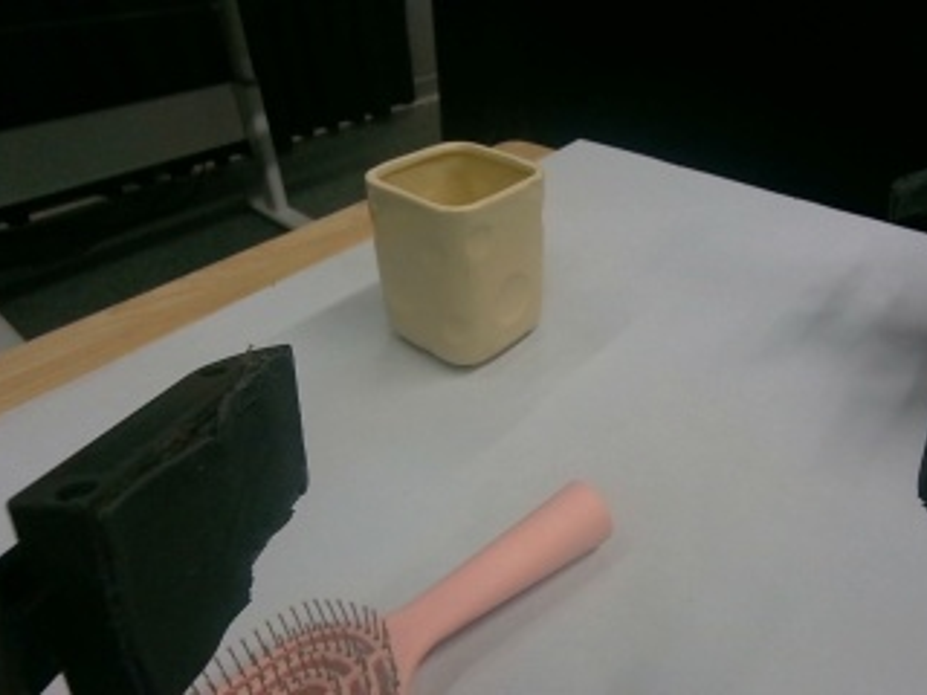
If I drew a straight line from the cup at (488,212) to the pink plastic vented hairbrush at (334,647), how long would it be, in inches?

My estimate is 8.4 in.

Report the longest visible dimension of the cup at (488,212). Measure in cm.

13.8 cm, roughly.

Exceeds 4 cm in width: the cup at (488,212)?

Yes.

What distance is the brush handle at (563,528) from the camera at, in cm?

The camera is 27.1 cm from the brush handle at (563,528).

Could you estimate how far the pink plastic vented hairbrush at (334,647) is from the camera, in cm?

Its depth is about 22.7 cm.

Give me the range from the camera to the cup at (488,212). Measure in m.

Roughly 0.333 m.

